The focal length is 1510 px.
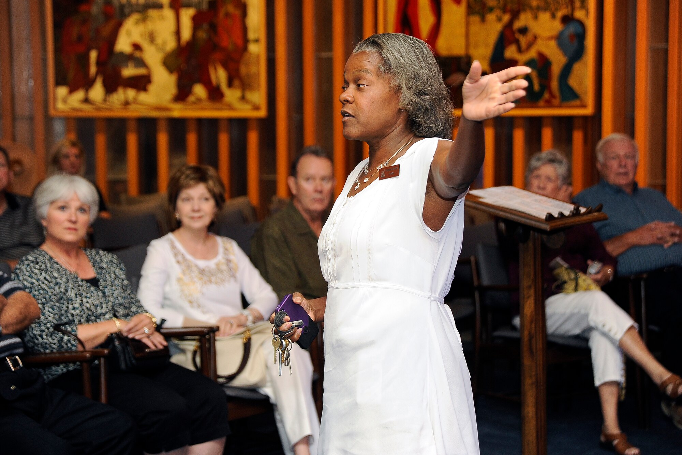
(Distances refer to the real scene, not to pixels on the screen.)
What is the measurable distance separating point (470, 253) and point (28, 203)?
2.76 meters

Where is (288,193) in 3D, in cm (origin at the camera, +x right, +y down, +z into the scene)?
(-46, -30, 1334)

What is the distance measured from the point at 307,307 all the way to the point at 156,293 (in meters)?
3.09

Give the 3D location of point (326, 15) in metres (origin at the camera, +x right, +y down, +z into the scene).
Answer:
(-0.13, -1.86, 13.24)

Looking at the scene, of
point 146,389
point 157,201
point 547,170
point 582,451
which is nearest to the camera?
point 146,389

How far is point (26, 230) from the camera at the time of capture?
8352 mm

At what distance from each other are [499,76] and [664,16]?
30.1 ft

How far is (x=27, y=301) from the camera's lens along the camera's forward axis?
5051 mm

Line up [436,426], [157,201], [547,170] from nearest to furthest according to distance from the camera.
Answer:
1. [436,426]
2. [547,170]
3. [157,201]

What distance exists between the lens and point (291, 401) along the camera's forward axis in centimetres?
601

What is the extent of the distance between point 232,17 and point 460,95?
2271mm

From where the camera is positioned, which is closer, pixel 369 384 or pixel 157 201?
pixel 369 384

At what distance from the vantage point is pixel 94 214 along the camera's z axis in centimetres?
621

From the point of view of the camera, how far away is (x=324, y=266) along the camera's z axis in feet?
10.7

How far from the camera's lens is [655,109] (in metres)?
11.3

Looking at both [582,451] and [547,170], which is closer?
[582,451]

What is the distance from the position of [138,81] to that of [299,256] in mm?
6579

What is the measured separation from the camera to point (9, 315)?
4914 millimetres

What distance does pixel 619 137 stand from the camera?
877 cm

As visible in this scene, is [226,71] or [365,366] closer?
[365,366]

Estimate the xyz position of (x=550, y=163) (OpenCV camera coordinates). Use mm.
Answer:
(1157, -353, 8312)

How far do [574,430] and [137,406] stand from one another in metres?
2.74

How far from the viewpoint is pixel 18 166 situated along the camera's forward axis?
12.0 meters
